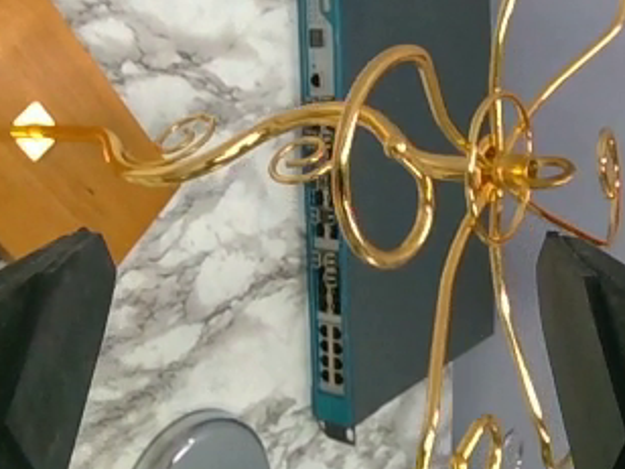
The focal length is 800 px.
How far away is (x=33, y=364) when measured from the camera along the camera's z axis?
11.9cm

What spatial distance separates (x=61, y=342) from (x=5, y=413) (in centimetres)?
2.1

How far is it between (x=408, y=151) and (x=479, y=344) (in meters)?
0.688

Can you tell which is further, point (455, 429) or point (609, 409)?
point (455, 429)

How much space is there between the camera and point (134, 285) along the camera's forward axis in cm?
57.4

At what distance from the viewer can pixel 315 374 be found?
0.740 meters

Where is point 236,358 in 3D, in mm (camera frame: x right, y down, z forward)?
(-61, 99, 665)

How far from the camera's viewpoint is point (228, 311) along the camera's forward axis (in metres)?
0.653

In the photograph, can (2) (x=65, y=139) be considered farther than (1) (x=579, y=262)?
Yes

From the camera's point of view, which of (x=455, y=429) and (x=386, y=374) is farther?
(x=455, y=429)

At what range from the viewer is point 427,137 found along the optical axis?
2.588 feet

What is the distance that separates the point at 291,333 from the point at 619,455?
61.6 cm

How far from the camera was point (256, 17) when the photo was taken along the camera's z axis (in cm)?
64.2

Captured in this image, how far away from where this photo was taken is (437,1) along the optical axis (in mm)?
777

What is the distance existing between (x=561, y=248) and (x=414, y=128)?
65.5cm

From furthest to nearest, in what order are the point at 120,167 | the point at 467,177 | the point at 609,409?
the point at 120,167
the point at 467,177
the point at 609,409

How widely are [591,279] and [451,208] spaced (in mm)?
721

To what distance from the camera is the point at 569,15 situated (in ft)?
2.831

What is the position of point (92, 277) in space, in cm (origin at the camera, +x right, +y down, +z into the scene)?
(-3.9, 0.7, 14.5)

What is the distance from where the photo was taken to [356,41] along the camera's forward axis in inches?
26.67

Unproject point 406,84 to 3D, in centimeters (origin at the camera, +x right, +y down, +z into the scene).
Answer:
(9.2, -14.7, 76.5)

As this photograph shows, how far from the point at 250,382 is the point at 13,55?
1.115 feet

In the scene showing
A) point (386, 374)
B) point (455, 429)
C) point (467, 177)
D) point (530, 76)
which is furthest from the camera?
point (455, 429)
